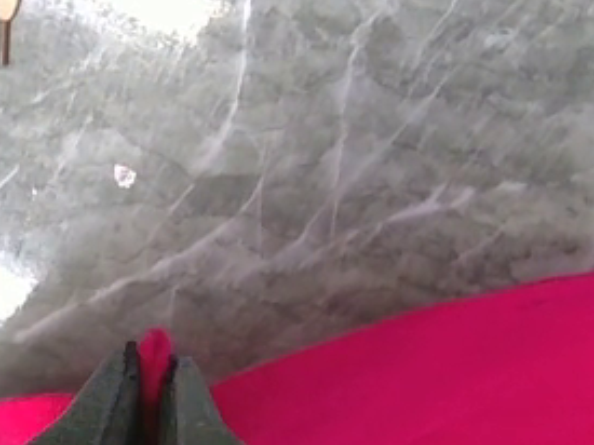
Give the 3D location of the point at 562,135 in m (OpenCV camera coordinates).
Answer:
(0.079, -0.026, 0.269)

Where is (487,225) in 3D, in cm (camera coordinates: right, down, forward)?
(5.8, 0.1, 27.3)

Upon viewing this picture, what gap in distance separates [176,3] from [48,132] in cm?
5.6

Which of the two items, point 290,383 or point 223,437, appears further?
point 290,383

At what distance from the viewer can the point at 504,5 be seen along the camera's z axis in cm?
26.1

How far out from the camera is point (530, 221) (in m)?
0.274

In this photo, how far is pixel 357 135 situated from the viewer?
0.870ft

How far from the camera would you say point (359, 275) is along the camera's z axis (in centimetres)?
27.4

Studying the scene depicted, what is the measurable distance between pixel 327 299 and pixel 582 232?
0.267ft

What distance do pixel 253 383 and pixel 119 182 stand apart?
0.254 feet

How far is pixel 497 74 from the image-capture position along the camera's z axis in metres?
0.265

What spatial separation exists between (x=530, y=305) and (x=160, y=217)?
119mm

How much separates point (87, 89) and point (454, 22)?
4.39 inches

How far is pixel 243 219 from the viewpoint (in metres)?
0.268

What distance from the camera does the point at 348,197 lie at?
269 millimetres

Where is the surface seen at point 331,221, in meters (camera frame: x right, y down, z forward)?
(0.010, 0.000, 0.270)

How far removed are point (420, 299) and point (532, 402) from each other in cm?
4.8

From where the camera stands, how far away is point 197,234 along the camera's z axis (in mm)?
268

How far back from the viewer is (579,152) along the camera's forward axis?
10.66 inches

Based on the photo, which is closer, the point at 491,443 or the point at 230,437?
the point at 230,437
